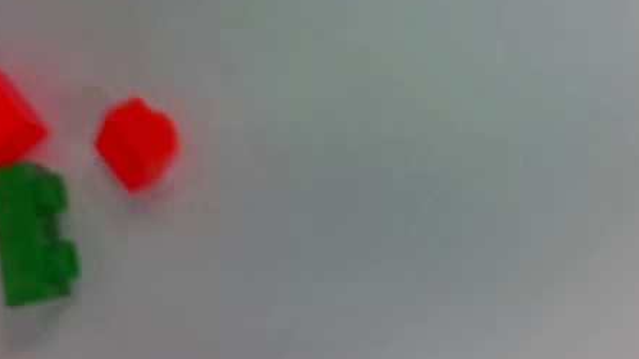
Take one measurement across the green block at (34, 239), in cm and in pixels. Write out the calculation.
Physical size: about 3.1 cm
Edge pixels: (23, 164), (44, 300)
Size in the image = sqrt((44 - 23)^2 + (300 - 164)^2) = 138 px
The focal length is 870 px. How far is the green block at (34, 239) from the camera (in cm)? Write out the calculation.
Depth = focal length * physical size / size in the image = 870 * 3.1 / 138 = 19.5 cm
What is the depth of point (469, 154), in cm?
20.7
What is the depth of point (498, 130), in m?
0.207
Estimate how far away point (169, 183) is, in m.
0.211
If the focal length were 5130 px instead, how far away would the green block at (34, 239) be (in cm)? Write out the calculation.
Depth = focal length * physical size / size in the image = 5130 * 3.1 / 138 = 115.2 cm
